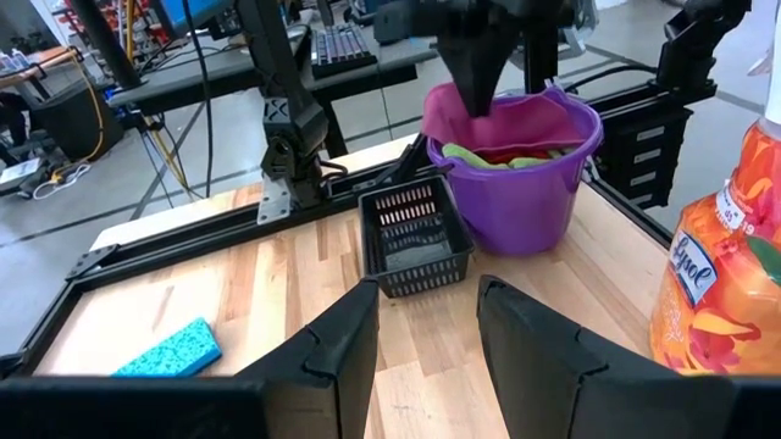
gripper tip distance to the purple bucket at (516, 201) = 0.278 metres
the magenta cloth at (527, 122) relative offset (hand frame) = right: 0.132 metres / up: 0.012 metres / forward: 0.339 metres
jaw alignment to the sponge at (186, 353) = left: 0.231 metres / down: 0.216 metres
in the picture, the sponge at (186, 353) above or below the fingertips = below
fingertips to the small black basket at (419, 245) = 0.379 metres
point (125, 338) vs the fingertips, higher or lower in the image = lower
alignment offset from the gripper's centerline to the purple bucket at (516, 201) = right: 0.102 metres / down: 0.050 metres
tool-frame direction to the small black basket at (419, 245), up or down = down
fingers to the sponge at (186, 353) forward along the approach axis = 0.246 metres
